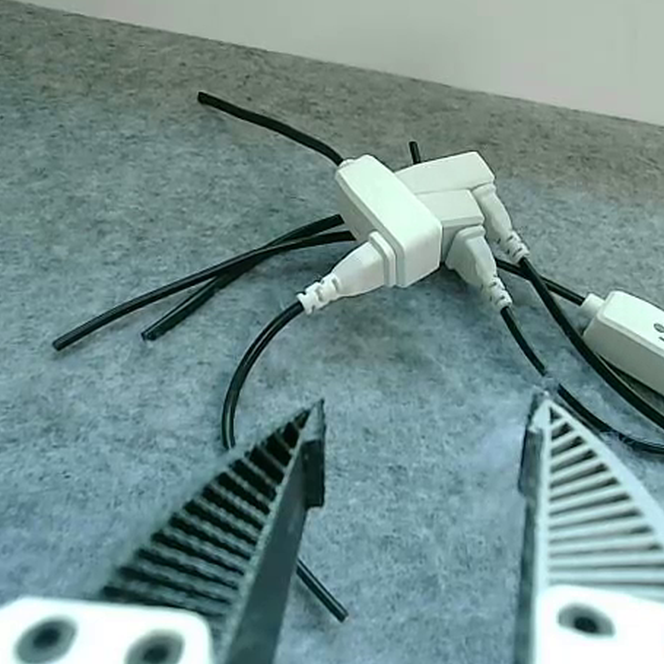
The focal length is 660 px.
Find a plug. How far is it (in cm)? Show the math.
Location: (634, 334)
Edge pixels: (626, 373), (661, 310)
Span in the image = √((661 - 626)² + (373 - 310)²) = 72 px
Physical span ≈ 3.1 cm
Depth = focal length × physical span / span in the image = 660 × 3.1 / 72 = 28.4 cm
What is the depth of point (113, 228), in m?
0.272
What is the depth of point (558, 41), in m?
0.412
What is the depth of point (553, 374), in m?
0.267
